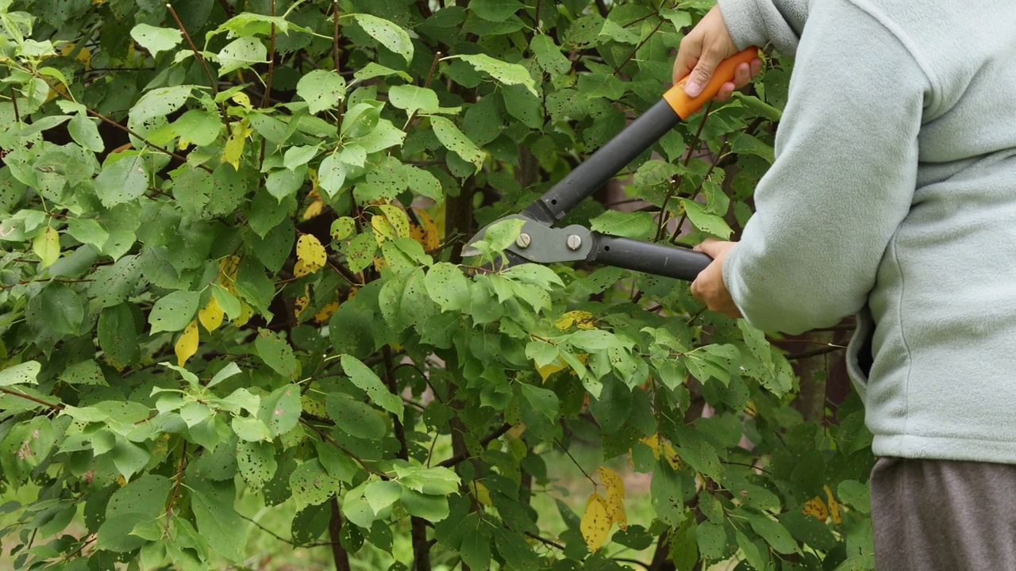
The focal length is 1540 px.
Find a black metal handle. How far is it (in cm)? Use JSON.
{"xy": [602, 165], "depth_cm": 192.1}
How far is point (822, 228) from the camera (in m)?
1.506
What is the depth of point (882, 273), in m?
1.540
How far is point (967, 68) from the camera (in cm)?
144.9
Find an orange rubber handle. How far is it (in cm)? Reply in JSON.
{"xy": [711, 87], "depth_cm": 188.5}
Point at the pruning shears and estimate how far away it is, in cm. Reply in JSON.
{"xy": [594, 177], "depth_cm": 193.0}
